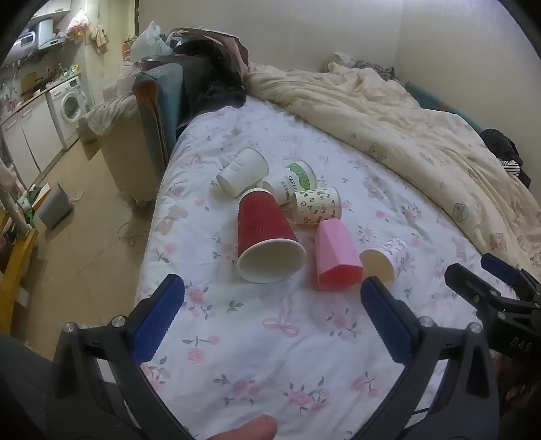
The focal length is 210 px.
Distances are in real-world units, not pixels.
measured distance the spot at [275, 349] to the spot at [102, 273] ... 91.4 centimeters.
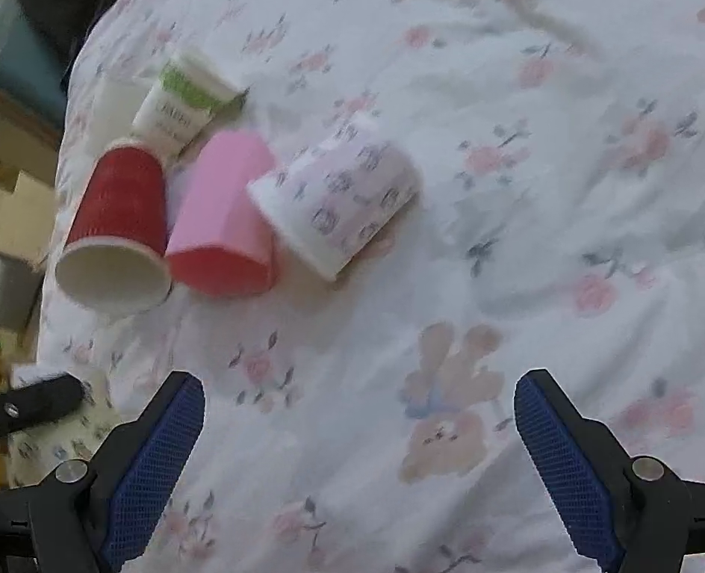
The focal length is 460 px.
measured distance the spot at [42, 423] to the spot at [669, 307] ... 28.8 centimeters.
